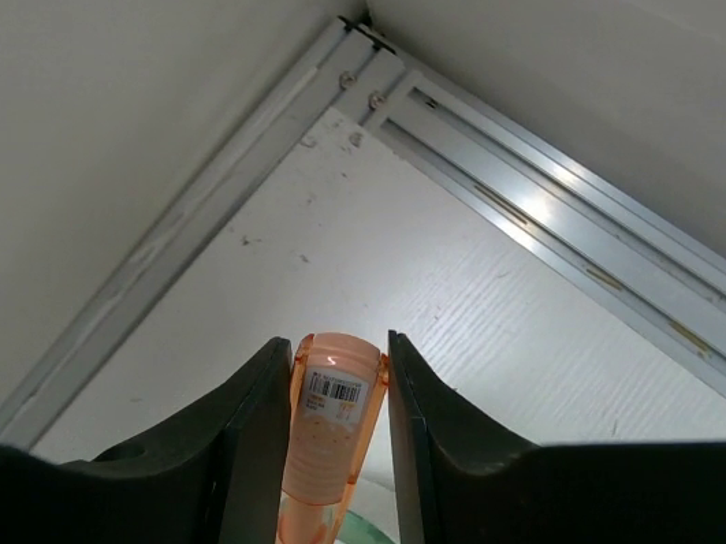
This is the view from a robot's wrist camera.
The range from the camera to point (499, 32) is 30 cm.
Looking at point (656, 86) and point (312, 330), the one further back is point (312, 330).
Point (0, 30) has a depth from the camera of 23 cm.
